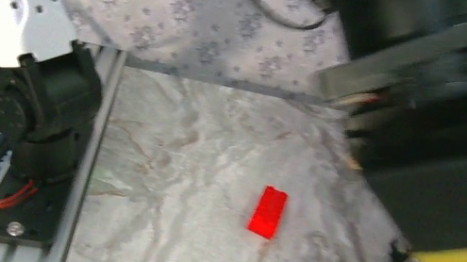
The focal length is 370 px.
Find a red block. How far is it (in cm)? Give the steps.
Pixel: (263, 223)
Opposite edges: (256, 206), (280, 217)
Size in the image = √((280 - 256)² + (217 - 206)²) = 26 px
Actual size ≈ 3.0 cm
Depth = focal length · actual size / size in the image = 370 · 3.0 / 26 = 42.7 cm
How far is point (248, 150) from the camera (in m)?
0.532
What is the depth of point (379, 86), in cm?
10.4
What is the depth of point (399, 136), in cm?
12.8
